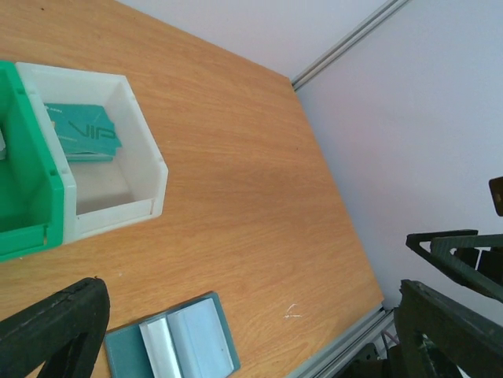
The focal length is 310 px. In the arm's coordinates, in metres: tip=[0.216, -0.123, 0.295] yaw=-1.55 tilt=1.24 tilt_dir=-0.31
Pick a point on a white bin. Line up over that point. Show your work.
White bin: at (114, 194)
Where the gripper would land: (25, 372)
Gap right in the picture ≈ 0.020 m
Gap up in the picture ≈ 0.198 m
Picture right, in the arm's axes = (cos(yaw), sin(yaw)) = (cos(-1.55), sin(-1.55)) = (0.021, -1.000)
Picture up, in the arm's axes = (-sin(yaw), cos(yaw)) = (1.000, 0.021)
Move = gap right × picture right + gap up × picture up = 0.020 × (0.021, -1.000) + 0.198 × (1.000, 0.021) = (0.198, -0.016) m
Goal = tip + move = (0.216, -0.123) + (0.198, -0.016) = (0.414, -0.139) m
Length of the move = √(0.198² + (-0.016)²) = 0.199 m
Already lined up (within 0.02 m)? 0.199 ≥ 0.02, so no
